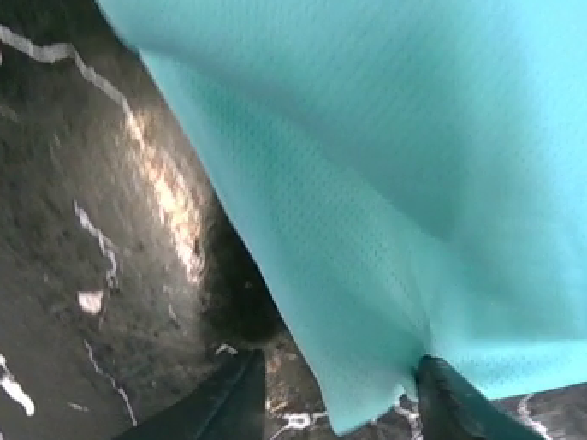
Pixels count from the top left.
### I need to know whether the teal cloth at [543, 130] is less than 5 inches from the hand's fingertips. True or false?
True

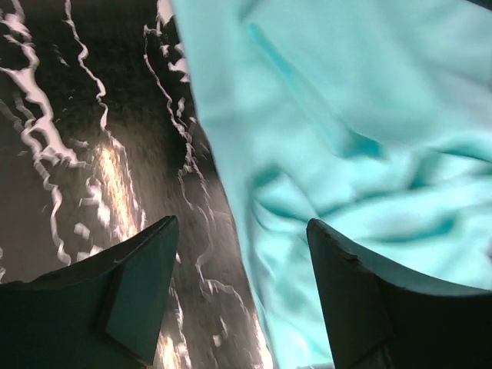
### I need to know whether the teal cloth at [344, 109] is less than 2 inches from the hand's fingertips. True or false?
False

